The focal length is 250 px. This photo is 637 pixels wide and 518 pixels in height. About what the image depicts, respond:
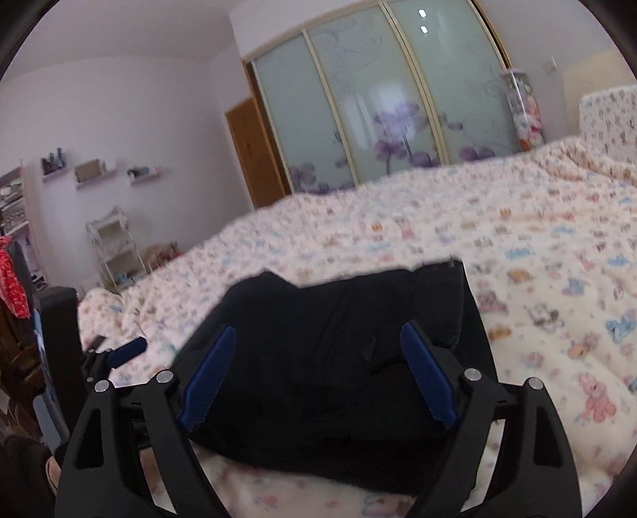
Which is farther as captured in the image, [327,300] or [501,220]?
[501,220]

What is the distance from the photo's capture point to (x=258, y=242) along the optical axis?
805mm

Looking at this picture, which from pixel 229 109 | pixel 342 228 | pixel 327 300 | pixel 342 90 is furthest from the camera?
pixel 229 109

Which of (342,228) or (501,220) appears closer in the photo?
(501,220)

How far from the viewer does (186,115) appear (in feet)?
8.289

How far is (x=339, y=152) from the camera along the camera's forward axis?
87.09 inches

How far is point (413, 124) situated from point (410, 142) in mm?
164

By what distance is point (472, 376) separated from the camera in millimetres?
65

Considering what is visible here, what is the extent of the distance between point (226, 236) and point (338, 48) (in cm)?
212.4

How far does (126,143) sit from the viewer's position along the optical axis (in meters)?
1.836

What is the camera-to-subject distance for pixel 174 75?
2210mm

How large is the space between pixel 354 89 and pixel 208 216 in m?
2.293

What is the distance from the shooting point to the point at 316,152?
90.70 inches

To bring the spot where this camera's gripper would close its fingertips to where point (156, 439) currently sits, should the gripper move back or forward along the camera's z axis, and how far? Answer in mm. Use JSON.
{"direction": "back", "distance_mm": 89}

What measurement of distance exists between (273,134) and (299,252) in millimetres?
2303

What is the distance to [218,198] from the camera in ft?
10.102

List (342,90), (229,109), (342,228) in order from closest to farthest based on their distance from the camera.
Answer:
(342,228)
(342,90)
(229,109)

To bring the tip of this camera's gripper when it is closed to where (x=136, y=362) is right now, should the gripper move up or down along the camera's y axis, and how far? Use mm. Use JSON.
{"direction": "down", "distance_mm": 137}

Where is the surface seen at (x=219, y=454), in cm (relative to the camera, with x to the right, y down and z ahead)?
(-7.9, 15.5, 13.7)

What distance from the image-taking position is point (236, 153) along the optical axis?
3385mm

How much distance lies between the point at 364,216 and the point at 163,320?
0.660 m

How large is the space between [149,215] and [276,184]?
1.555m

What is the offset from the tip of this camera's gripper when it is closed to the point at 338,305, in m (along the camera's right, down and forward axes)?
(0.019, 0.009, 0.109)

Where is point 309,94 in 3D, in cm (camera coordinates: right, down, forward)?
(-9.0, -163.6, 204.1)

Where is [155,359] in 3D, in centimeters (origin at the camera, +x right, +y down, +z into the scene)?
(-25.5, 15.6, 29.7)

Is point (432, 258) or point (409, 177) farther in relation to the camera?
point (409, 177)

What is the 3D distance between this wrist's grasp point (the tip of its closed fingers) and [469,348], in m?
0.116
